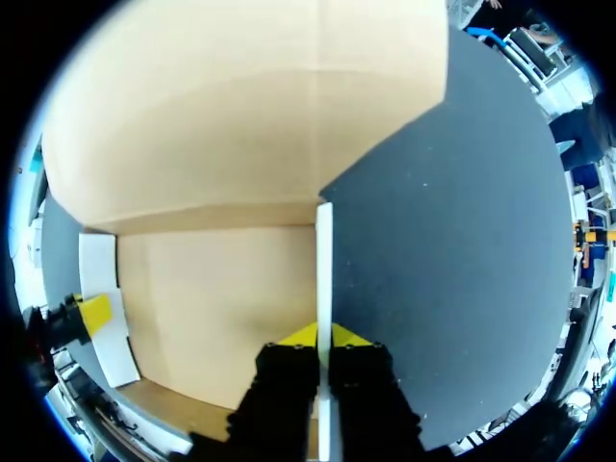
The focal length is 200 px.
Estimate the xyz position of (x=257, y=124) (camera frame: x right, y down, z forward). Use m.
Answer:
(-0.043, -0.082, 0.113)

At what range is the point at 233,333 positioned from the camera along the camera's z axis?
10.6 cm

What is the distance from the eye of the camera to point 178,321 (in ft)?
0.341

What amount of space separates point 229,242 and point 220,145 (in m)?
0.068

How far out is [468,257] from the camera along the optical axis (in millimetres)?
116

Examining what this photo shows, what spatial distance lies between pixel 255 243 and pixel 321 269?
49mm

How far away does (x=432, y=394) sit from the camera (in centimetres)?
11.4

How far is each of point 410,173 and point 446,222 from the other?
40 millimetres

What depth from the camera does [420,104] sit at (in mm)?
118

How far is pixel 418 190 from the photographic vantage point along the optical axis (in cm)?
11.6

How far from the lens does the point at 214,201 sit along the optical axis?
0.360ft

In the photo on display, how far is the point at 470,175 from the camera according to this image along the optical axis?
118mm

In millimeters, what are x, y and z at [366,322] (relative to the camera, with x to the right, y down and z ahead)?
(26, 45, 112)

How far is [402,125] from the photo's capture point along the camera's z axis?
0.116 m

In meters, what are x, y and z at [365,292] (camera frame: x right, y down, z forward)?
(0.025, 0.026, 0.113)

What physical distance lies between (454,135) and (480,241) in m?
0.087

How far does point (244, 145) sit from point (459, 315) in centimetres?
18.9

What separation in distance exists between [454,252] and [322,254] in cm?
9.8
